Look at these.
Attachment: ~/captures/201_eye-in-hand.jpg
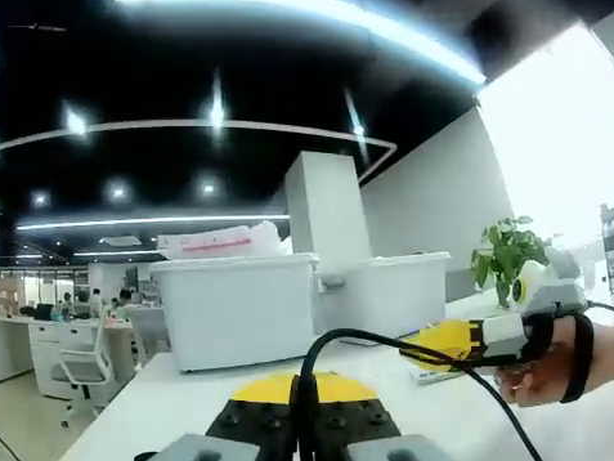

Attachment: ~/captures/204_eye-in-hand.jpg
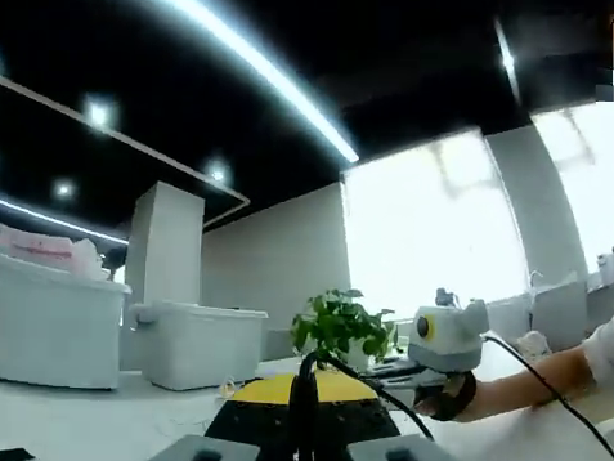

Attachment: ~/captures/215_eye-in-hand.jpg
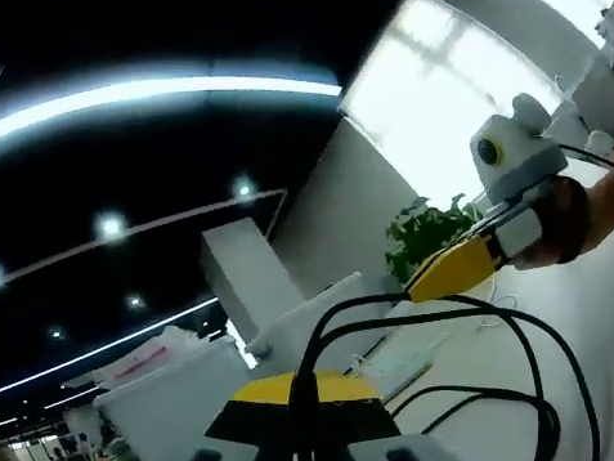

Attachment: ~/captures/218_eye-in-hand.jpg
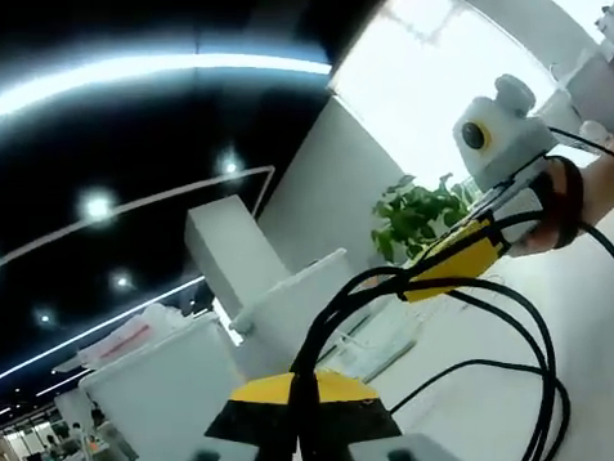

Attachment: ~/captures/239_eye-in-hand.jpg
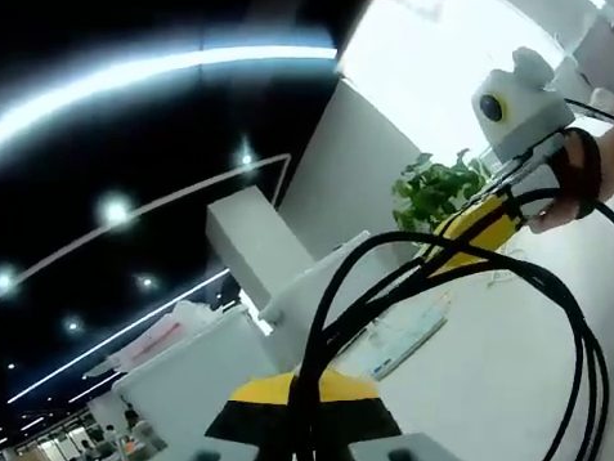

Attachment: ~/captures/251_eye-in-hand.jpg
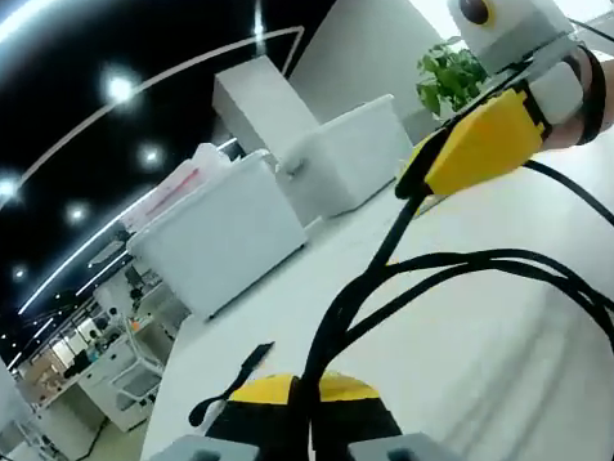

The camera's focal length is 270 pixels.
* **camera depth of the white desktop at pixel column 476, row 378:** 0.4 ft
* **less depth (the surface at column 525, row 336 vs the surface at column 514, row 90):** The surface at column 514, row 90
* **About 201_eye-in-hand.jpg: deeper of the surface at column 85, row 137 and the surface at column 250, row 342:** The surface at column 85, row 137
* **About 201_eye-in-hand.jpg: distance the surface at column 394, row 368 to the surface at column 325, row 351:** 0.9 ft
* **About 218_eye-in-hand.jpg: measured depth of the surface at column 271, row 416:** 0.2 ft
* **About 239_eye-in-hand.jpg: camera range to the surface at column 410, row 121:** 8.0 ft
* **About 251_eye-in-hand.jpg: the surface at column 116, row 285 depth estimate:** 16.4 ft
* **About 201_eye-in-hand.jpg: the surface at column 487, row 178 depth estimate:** 7.7 ft
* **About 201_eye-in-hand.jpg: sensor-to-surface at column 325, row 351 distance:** 2.3 ft
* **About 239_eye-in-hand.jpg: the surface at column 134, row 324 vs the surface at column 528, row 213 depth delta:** 13.2 ft
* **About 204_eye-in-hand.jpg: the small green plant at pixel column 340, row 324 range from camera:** 3.1 ft
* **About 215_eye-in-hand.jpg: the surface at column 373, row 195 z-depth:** 9.7 ft
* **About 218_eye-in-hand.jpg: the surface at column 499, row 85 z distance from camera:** 0.5 ft
